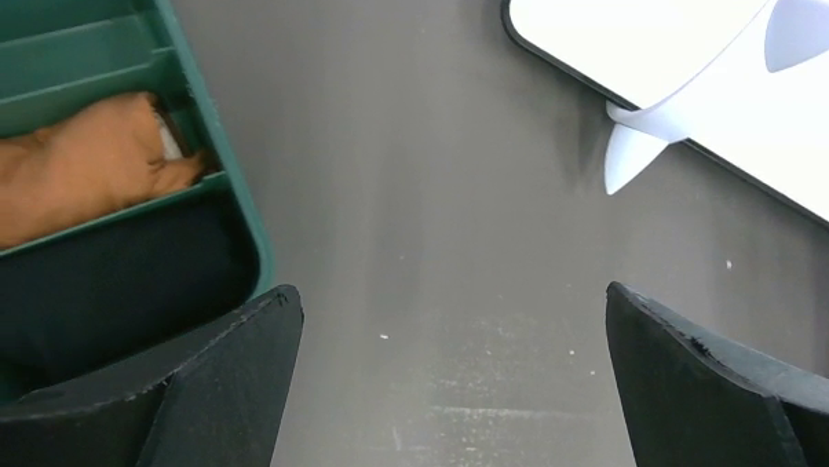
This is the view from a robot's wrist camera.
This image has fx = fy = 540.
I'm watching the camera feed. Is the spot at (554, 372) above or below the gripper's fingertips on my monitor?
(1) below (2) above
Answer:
(1) below
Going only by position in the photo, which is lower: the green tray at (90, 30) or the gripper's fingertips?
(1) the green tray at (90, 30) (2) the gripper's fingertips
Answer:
(2) the gripper's fingertips
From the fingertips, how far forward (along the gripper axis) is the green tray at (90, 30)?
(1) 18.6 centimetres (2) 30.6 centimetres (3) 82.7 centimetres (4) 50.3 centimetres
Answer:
(1) 18.6 centimetres
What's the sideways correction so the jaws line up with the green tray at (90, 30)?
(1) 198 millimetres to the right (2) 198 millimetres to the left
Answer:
(2) 198 millimetres to the left
